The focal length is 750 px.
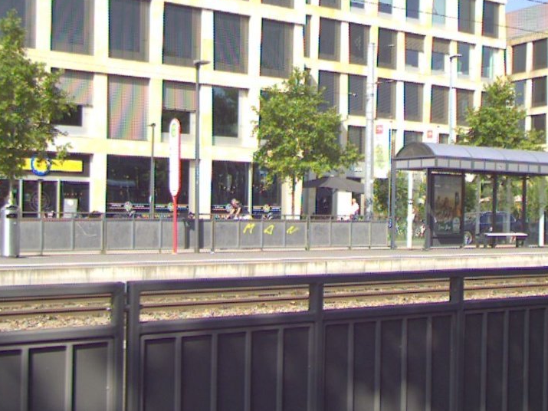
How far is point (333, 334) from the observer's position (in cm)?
648

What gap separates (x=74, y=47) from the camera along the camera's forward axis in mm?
35593

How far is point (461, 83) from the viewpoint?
62.5m

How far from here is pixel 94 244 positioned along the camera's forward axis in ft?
57.7

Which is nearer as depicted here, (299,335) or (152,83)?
(299,335)

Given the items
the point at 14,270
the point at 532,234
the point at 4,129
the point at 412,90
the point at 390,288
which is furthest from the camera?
the point at 412,90

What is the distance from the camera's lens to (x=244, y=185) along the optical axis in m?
40.4

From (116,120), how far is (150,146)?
2031 millimetres

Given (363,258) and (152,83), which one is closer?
(363,258)

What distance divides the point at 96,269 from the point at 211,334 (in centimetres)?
733

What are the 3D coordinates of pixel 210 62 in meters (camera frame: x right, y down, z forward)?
(-3.29, -7.15, 39.33)

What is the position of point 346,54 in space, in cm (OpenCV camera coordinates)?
(547, -1091, 5704)

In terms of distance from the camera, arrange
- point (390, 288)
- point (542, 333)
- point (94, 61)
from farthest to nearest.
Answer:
1. point (94, 61)
2. point (390, 288)
3. point (542, 333)

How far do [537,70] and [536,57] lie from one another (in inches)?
52.4

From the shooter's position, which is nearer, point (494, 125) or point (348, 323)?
point (348, 323)

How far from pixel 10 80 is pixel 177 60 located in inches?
486

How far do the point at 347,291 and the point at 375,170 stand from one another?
102 ft

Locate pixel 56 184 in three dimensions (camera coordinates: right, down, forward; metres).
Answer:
(-10.16, -0.95, 35.26)

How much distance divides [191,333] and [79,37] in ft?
105

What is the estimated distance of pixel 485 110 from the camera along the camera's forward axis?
40.4 meters

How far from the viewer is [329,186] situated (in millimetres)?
48604

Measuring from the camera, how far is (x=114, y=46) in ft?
120

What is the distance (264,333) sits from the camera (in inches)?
252
